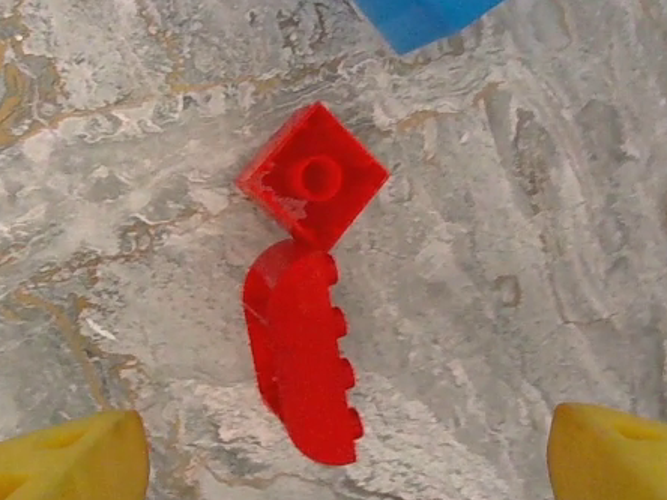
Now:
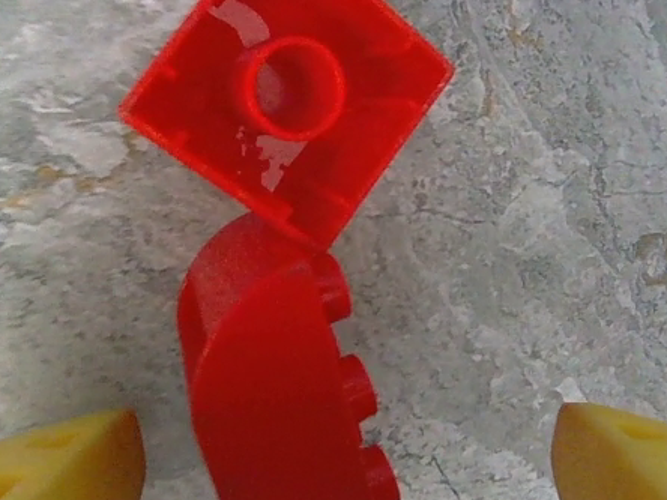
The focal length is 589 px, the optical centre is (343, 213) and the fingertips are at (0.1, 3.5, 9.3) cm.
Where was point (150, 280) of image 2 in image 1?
[231, 270]
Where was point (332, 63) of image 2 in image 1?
[336, 167]
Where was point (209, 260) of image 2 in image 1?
[266, 259]
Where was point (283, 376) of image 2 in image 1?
[306, 306]
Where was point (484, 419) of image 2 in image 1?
[405, 377]
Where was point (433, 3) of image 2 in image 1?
[383, 142]
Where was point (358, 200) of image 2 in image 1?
[343, 230]
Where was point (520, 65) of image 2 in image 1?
[427, 175]
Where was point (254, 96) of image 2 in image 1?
[301, 179]
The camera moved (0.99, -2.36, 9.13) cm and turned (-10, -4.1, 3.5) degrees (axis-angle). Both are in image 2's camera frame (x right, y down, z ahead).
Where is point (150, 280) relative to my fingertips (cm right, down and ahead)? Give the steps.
Same point in image 1: (231, 270)
Lens distortion: small
Corrected for the turn = (231, 270) rotated by (10, 4.1, -3.5) degrees = (275, 172)
Shift in x = 275 - 150 = 125 px
Pixels from centre = 275 - 343 = -68 px
Depth = (focal length × move right - pixels from centre × move ahead) / shift = (589 × 0.99 - (-68) × 9.13) / 125 = (583.11 - (-620.84)) / 125 = 1203.95 / 125 = 9.6 cm
Right of the camera = (x - centre x) × depth / focal length = (150 - 343) × 9.6 / 589 = -3.1 cm
Down from the camera = (y - centre y) × depth / focal length = (280 - 213) × 9.6 / 589 = 1.1 cm
From the fingertips = (right, down, depth) - fingertips = (-3.1, 1.1, 9.6) - (0.1, 3.5, 9.3) = (-3.2, -2.4, 0.3) cm
Is that point where the fingertips would close? no
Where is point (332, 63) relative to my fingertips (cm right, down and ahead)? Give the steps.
Same point in image 1: (336, 167)
Lens distortion: small
Corrected for the turn = (336, 167) rotated by (10, 4.1, -3.5) degrees = (373, 60)
Shift in x = 373 - 332 = 41 px
Pixels from centre = 373 - 343 = 30 px
Depth = (focal length × move right - pixels from centre × move ahead) / shift = (589 × 0.99 - 30 × 9.13) / 41 = (583.11 - 273.9) / 41 = 309.21 / 41 = 7.5 cm
Right of the camera = (x - centre x) × depth / focal length = (332 - 343) × 7.5 / 589 = -0.1 cm
Down from the camera = (y - centre y) × depth / focal length = (63 - 213) × 7.5 / 589 = -1.9 cm
From the fingertips = (right, down, depth) - fingertips = (-0.1, -1.9, 7.5) - (0.1, 3.5, 9.3) = (-0.2, -5.4, -1.8) cm
Is that point where the fingertips would close? no
